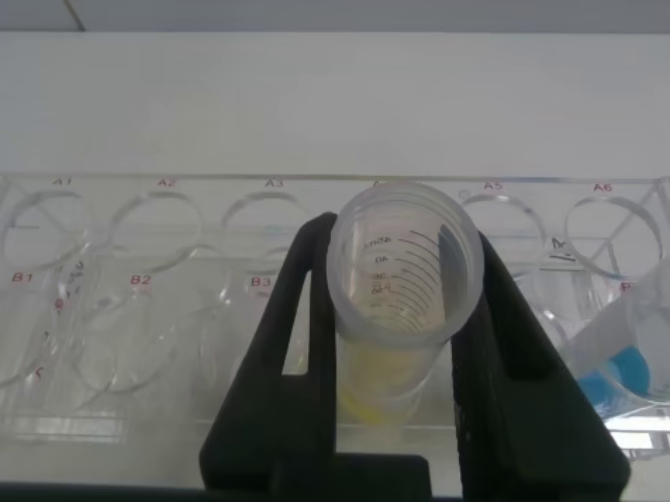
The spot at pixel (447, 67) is 0 cm above the tabletop.
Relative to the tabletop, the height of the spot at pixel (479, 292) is 11 cm.
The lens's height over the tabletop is 19 cm.
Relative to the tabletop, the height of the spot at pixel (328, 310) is 11 cm.
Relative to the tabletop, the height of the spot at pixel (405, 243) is 10 cm.
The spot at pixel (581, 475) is 13 cm above the tabletop.
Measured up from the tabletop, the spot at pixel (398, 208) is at 11 cm.
